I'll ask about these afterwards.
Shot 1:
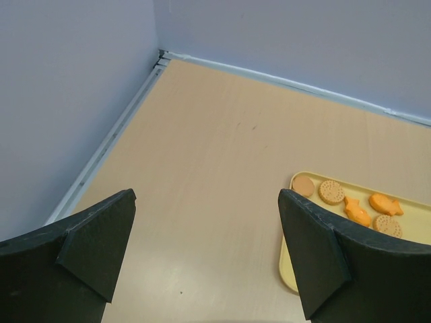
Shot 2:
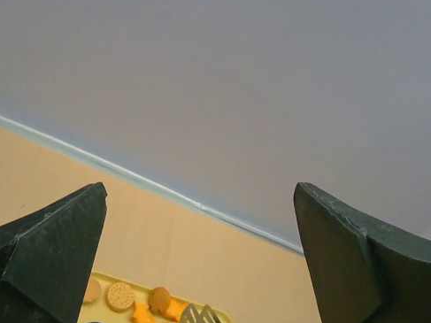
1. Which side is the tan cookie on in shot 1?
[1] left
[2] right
[2]
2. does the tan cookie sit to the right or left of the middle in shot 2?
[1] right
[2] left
[2]
